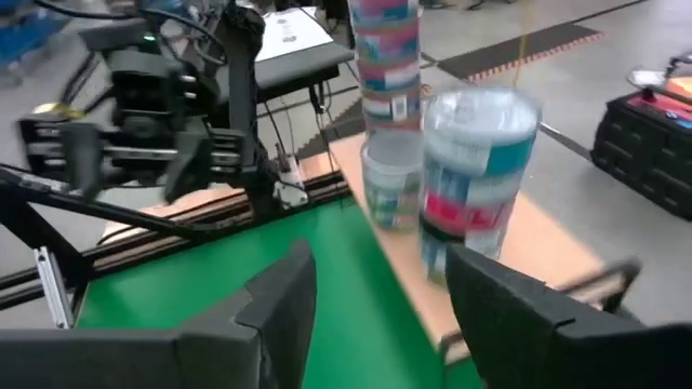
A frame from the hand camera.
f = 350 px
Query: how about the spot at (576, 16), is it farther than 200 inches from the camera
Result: no
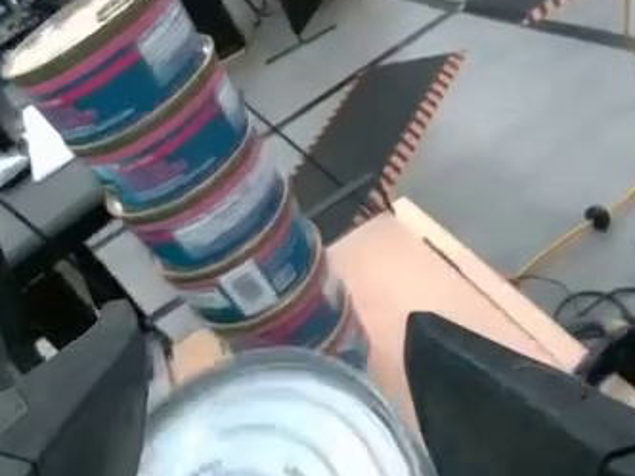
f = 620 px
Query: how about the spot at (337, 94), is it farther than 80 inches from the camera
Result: yes
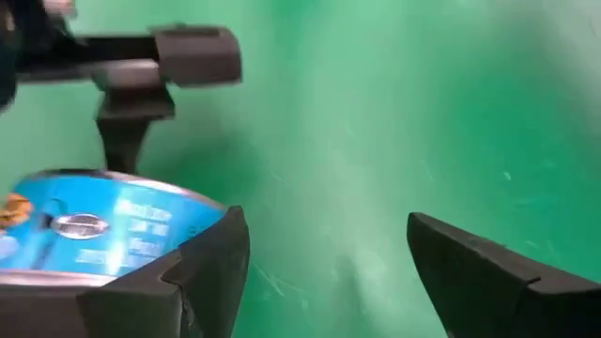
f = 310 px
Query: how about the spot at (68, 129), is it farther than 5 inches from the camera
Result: yes
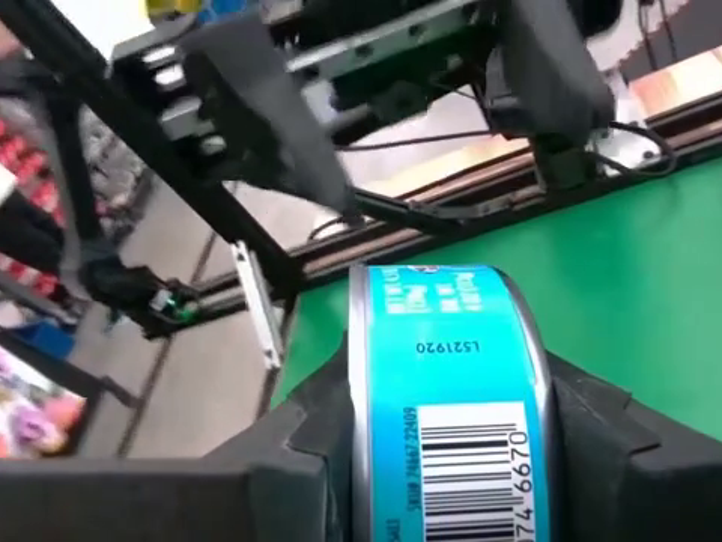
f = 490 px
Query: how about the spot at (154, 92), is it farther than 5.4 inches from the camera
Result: yes
